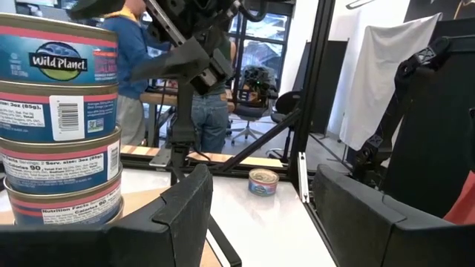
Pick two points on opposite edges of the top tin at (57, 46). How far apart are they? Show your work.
True span ≈ 4.0 cm
Edge pixels: (55, 83), (60, 21)
Apparent span = √((60 − 55)² + (83 − 21)²) = 62 px
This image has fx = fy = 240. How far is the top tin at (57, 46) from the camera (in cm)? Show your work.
Distance from the camera = focal length × true span / apparent span = 240 × 4.0 / 62 = 15.5 cm
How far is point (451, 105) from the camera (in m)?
2.10
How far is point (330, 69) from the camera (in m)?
3.65
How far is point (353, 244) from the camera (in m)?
0.07
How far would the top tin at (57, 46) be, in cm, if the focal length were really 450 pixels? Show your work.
Distance from the camera = focal length × true span / apparent span = 450 × 4.0 / 62 = 29.0 cm
